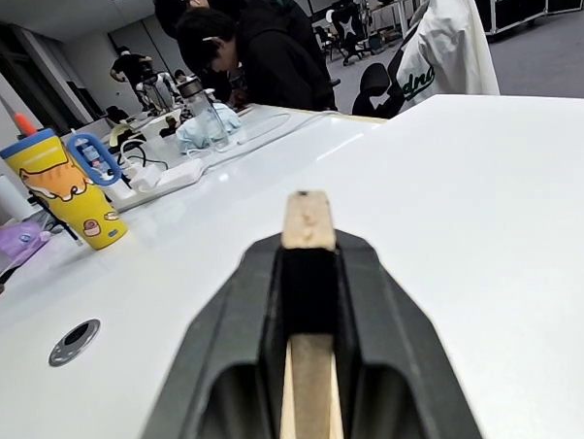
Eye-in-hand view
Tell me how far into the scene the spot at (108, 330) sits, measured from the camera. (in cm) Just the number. 32.5
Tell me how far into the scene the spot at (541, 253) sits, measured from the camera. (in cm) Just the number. 20.4
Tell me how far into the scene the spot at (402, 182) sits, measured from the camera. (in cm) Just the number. 34.8
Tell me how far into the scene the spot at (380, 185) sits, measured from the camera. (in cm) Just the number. 36.0
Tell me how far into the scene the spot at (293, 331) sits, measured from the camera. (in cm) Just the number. 8.0
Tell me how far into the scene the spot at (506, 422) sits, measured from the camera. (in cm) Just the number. 13.6
